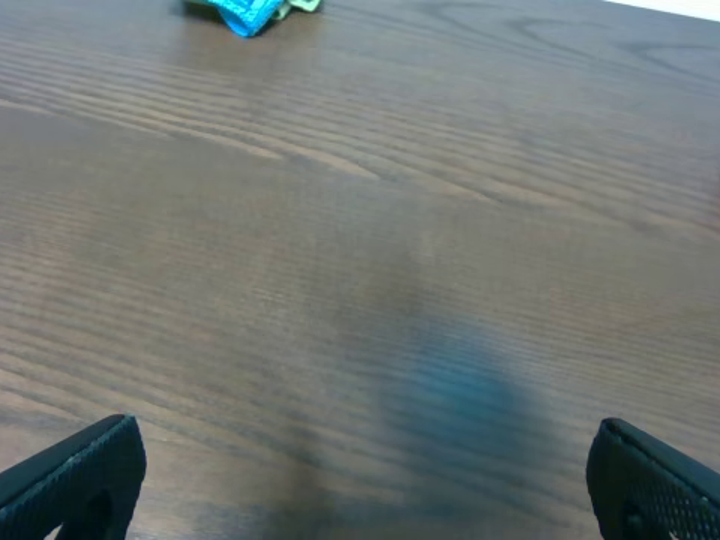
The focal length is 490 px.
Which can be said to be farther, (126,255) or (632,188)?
(632,188)

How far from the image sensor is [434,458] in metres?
0.203

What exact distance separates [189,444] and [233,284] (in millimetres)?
80

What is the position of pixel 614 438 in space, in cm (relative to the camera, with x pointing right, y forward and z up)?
(4.6, 8.6, -3.0)

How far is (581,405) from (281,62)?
0.313 m

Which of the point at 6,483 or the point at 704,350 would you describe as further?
the point at 704,350

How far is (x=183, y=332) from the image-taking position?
227 mm

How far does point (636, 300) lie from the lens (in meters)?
0.265

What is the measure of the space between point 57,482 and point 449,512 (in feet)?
0.517

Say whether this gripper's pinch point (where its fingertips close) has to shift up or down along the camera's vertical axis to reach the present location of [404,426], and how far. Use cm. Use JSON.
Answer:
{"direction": "down", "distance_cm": 3.4}

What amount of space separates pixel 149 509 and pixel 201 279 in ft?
0.350

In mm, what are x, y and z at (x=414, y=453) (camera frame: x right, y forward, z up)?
(23, 203, -77)

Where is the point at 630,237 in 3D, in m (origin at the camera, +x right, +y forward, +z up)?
(0.165, 0.295, 0.020)

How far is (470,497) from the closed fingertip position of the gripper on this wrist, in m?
0.123

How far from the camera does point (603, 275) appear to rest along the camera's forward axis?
27.5cm

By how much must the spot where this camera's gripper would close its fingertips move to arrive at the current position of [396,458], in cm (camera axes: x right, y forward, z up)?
(1.6, 10.6, -4.4)

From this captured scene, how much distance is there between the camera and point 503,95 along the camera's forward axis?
376mm

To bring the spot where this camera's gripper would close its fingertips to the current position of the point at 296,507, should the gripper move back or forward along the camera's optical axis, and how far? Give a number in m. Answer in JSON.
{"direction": "forward", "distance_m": 0.091}

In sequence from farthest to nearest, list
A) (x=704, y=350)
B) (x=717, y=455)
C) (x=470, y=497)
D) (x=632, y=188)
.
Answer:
(x=632, y=188)
(x=704, y=350)
(x=717, y=455)
(x=470, y=497)

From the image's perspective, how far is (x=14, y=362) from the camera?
210mm

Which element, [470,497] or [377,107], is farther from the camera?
[377,107]

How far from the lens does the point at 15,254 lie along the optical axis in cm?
24.4

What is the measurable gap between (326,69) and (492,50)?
0.500 ft

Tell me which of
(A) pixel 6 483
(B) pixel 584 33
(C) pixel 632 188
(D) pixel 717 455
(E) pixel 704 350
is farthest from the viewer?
(B) pixel 584 33

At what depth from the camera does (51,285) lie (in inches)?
9.27

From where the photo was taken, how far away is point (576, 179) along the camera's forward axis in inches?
12.74

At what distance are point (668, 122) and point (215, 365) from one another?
0.380 m
